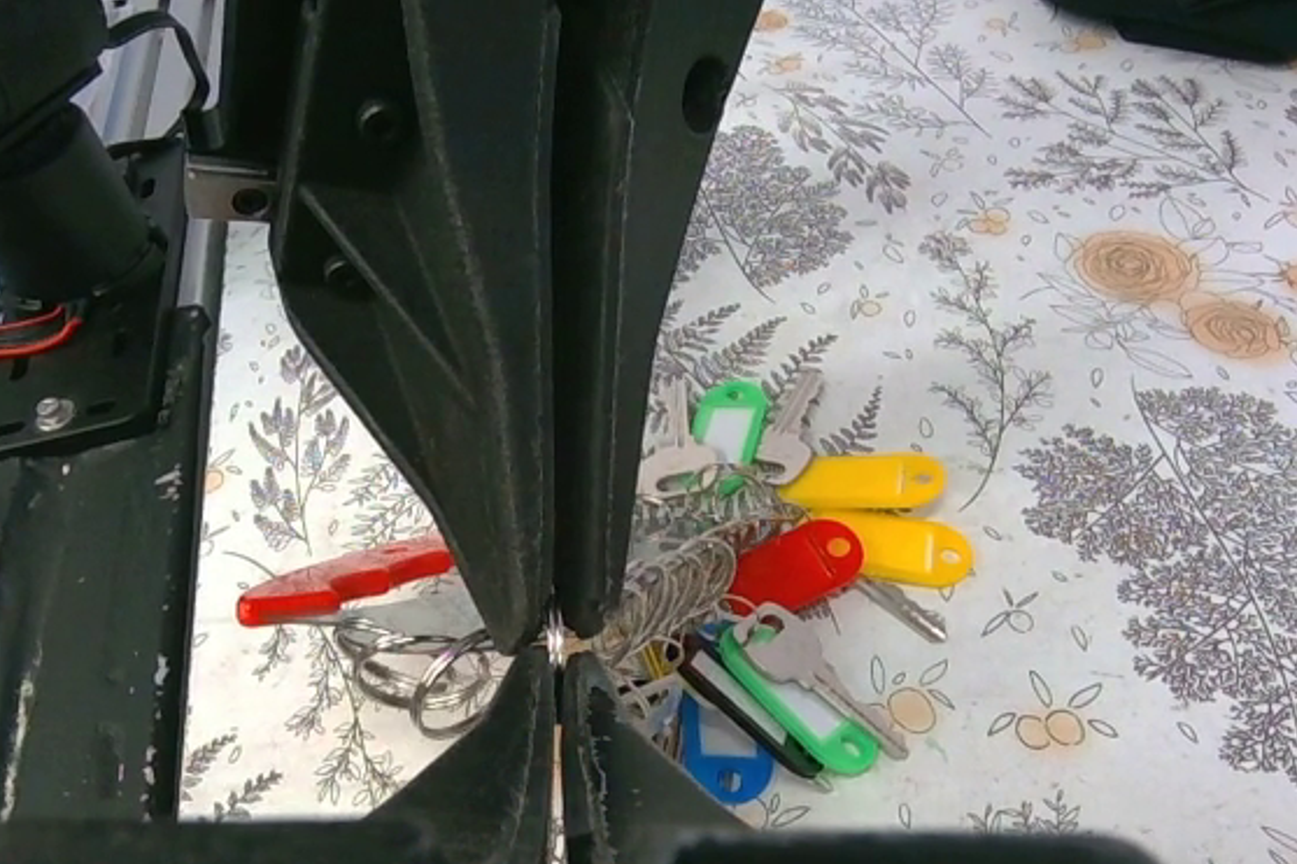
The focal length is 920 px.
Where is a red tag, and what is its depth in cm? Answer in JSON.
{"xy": [806, 562], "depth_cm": 23.7}
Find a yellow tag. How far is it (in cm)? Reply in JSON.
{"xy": [886, 480], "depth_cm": 26.4}
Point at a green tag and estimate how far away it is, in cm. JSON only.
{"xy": [844, 746], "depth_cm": 22.6}
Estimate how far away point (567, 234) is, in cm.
12.9
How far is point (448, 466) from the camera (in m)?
0.145
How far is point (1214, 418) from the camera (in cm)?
27.4
